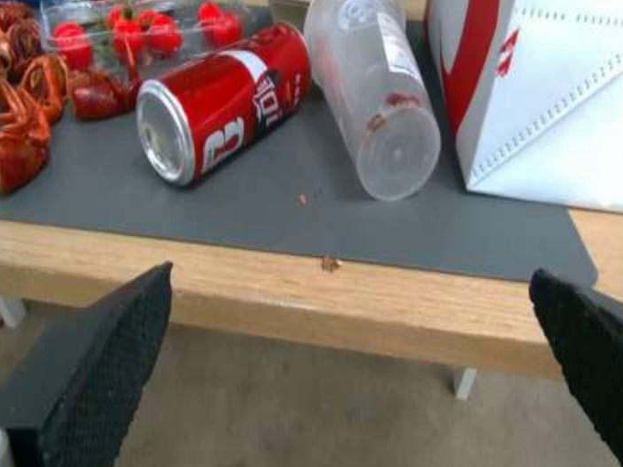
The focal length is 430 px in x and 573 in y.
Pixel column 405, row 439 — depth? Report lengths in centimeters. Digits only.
107.2
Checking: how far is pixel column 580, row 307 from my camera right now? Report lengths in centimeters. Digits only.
9.7
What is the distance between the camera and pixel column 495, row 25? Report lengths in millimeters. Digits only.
275
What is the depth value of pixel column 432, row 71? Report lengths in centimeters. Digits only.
45.3
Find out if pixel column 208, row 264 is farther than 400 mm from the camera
No
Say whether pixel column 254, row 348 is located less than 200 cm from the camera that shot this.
Yes
